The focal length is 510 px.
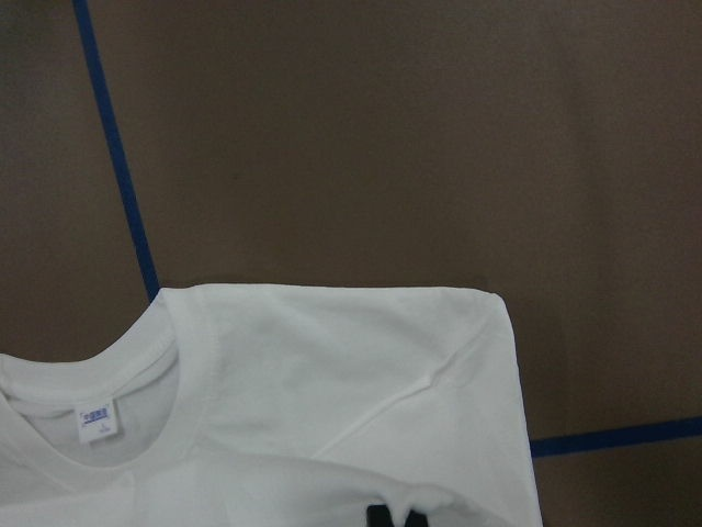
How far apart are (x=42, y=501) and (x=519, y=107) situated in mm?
403

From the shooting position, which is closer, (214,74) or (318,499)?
(318,499)

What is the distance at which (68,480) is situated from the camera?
0.347 meters

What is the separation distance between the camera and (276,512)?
244 mm

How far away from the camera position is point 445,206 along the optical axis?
273mm

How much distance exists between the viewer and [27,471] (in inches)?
14.00

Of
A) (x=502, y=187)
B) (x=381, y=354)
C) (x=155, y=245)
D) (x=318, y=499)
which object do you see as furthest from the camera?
(x=155, y=245)

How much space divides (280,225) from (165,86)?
111mm

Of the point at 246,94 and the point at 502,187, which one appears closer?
the point at 502,187

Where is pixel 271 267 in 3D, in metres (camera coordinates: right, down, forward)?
(-0.048, 0.003, 0.300)

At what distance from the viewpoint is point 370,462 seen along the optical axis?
11.48 inches

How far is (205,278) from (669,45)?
27.6cm

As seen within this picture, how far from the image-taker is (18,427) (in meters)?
0.354

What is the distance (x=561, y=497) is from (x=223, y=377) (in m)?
0.204

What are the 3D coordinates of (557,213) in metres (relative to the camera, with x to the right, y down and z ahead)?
(0.105, -0.025, 0.261)

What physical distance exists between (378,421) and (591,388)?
11.5cm

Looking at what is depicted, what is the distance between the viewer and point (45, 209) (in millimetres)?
335

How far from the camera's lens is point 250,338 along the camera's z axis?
1.004 ft

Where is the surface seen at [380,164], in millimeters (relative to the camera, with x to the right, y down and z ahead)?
(15, -54, 280)

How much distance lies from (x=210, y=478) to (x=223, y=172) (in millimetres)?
173

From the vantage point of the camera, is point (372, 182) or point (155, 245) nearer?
point (372, 182)

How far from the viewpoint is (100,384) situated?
335 millimetres

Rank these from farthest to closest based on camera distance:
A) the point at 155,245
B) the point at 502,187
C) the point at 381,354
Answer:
the point at 155,245
the point at 381,354
the point at 502,187
